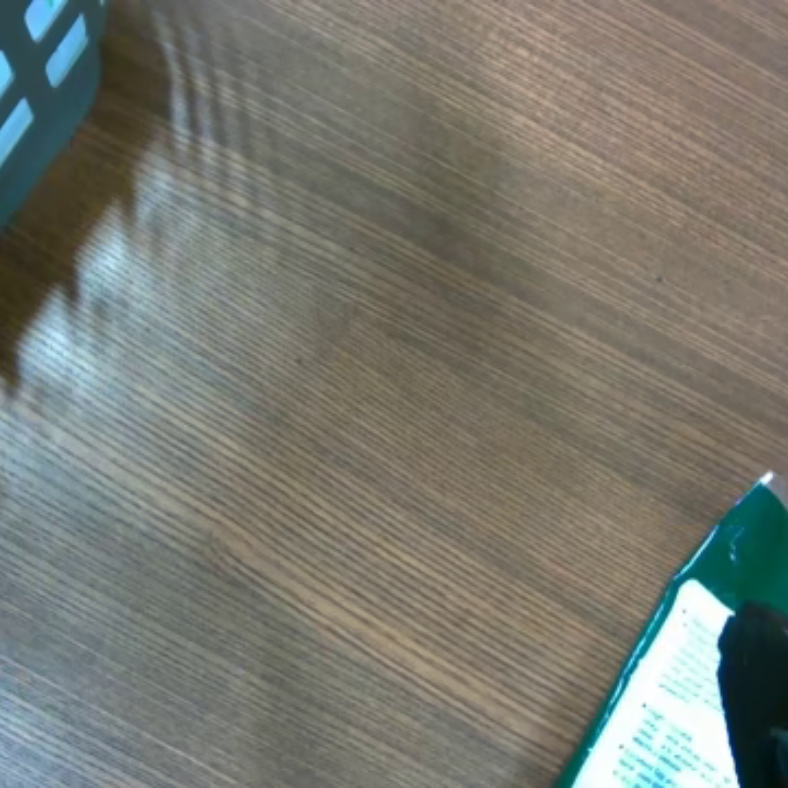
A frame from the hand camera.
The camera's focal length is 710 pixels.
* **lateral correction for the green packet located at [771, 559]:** right
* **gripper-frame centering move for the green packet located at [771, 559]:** 14.9 cm to the right, 8.9 cm down
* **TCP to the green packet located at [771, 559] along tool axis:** 12.8 cm
